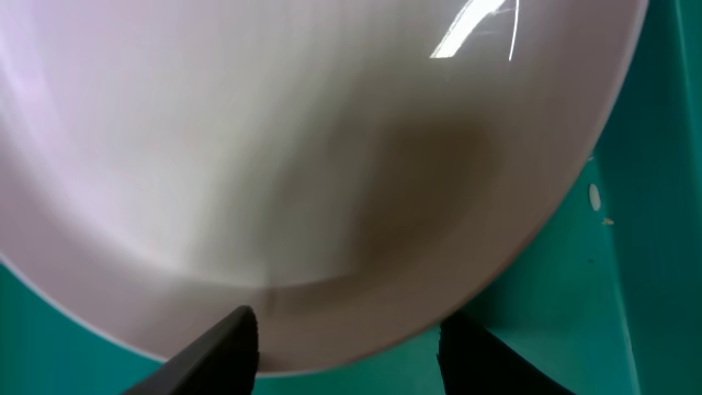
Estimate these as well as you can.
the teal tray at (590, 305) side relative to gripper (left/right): Right.
